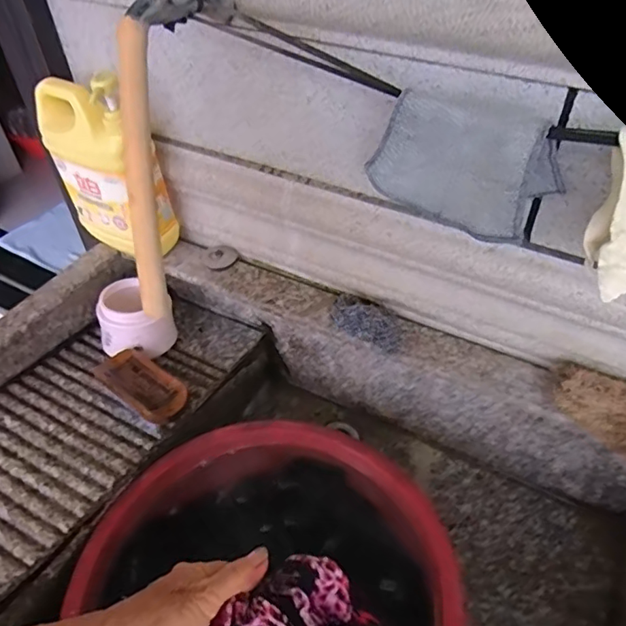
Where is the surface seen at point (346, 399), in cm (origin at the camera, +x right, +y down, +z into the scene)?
(5.0, 12.9, 81.6)

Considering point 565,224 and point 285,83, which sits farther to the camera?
point 285,83

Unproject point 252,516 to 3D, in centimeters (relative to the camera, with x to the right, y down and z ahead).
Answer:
(-6.7, 22.6, 60.2)

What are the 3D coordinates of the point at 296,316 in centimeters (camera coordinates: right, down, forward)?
(-2.1, 0.4, 67.7)

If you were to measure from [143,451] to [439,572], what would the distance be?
0.349m

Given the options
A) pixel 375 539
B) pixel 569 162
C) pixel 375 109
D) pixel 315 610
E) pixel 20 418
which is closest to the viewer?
pixel 315 610

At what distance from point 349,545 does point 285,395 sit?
29.7 centimetres

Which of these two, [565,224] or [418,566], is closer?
[565,224]

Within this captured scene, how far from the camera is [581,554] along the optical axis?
2.172ft

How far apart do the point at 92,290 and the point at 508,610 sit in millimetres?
663

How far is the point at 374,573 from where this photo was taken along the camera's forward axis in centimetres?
56.1

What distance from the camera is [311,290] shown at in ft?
2.326

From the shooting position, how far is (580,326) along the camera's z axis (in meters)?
0.543

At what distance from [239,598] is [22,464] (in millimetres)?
362

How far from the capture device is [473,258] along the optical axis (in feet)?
1.821

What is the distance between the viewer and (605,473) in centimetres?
64.9

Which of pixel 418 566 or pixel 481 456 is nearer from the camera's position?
pixel 418 566

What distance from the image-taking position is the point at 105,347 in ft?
2.425

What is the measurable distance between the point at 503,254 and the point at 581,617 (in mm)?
427

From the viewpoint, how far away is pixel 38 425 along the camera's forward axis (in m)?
0.645

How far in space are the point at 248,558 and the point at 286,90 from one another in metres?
0.436

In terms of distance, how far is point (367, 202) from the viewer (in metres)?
0.589

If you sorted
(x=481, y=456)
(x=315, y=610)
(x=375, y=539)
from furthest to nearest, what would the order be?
(x=481, y=456) → (x=375, y=539) → (x=315, y=610)
